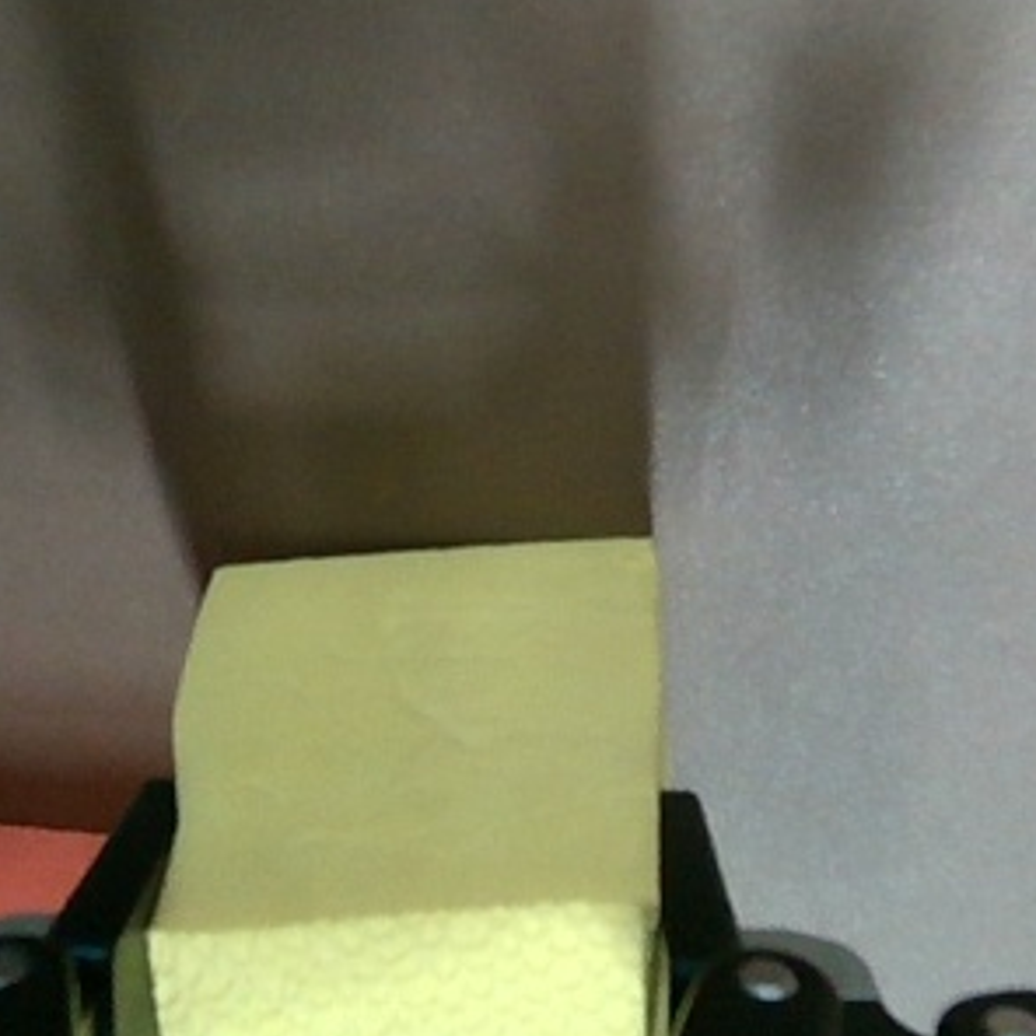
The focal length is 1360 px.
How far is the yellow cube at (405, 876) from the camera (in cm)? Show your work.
Physical size ≈ 4.8 cm
Opposite edges: (166, 876), (659, 876)
Apparent size = 659 − 166 = 493 px
Depth = focal length × physical size ÷ apparent size = 1360 × 4.8 ÷ 493 = 13.2 cm
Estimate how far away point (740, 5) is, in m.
0.143
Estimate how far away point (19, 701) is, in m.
0.208
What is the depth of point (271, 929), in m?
0.126
